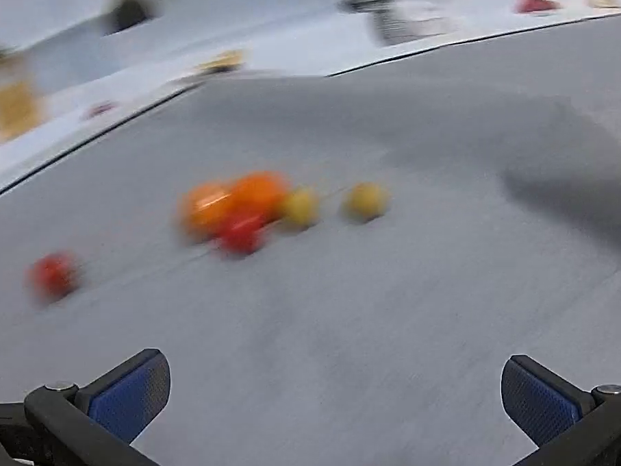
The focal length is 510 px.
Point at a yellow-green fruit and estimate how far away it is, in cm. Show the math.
Position in the image: (300, 204)
Edge pixels: (299, 187), (299, 229)
Span in pixels = 229 - 187 = 42 px
Real span ≈ 3.0 cm
Depth = focal length · real span / span in pixels = 510 · 3.0 / 42 = 36.4 cm
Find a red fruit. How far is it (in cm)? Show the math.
Position in the image: (244, 229)
Edge pixels: (236, 253), (248, 208)
Span in pixels = √((248 - 236)² + (253 - 208)²) = 47 px
Real span ≈ 3.3 cm
Depth = focal length · real span / span in pixels = 510 · 3.3 / 47 = 35.8 cm
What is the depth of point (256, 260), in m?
0.339
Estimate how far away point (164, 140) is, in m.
0.455
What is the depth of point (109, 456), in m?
0.066
